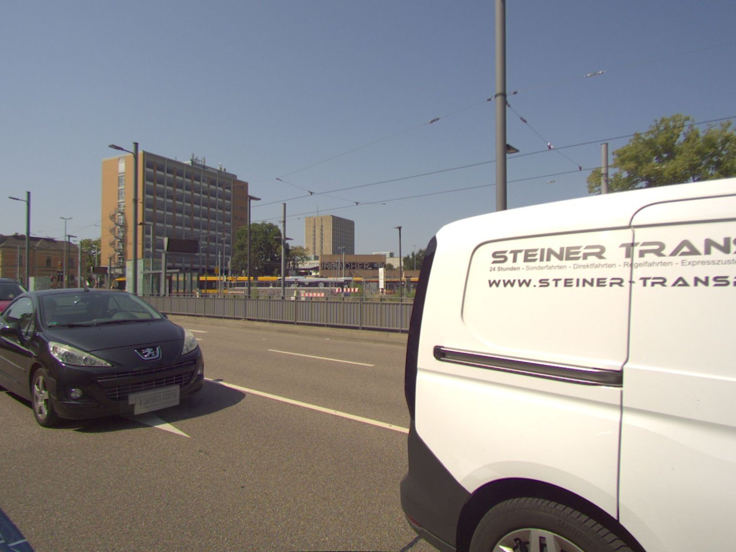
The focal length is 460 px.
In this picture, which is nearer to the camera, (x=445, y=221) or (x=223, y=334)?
(x=445, y=221)

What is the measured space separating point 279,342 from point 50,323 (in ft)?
23.2

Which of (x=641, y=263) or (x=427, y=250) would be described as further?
(x=427, y=250)

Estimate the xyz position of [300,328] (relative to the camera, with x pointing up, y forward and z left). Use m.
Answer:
(-1.67, 14.93, 2.26)

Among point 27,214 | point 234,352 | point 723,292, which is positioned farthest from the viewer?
point 27,214

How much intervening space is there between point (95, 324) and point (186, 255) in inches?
720

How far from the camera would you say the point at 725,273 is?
1446 mm

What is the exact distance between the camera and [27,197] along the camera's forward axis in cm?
3617

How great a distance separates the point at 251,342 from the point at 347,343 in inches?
105

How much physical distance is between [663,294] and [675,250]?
0.16 m

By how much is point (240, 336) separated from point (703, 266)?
45.8ft

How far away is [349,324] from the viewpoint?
45.0ft

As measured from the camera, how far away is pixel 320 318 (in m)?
14.5

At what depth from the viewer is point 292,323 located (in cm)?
1536

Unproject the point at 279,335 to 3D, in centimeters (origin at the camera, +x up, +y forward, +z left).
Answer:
(-188, 1473, 288)

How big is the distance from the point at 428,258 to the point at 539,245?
21.5 inches

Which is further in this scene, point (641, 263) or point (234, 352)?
point (234, 352)

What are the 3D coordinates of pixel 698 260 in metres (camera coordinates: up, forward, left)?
(0.05, 1.52, -1.05)

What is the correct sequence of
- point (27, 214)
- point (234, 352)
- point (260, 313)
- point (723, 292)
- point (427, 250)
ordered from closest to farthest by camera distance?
1. point (723, 292)
2. point (427, 250)
3. point (234, 352)
4. point (260, 313)
5. point (27, 214)

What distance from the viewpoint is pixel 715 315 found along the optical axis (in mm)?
1438

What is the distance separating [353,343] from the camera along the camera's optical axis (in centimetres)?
1274

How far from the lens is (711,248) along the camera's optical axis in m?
1.52

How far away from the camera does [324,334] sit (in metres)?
13.9
